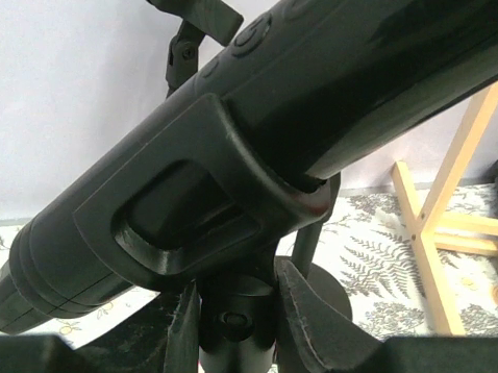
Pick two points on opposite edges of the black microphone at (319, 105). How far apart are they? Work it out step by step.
Actual size ≈ 3.2 cm
Edges: (263, 13), (353, 161)
Apparent size = √((353 - 263)² + (161 - 13)²) = 173 px
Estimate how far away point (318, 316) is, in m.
0.095
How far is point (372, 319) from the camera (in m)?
0.393
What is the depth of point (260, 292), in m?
0.114
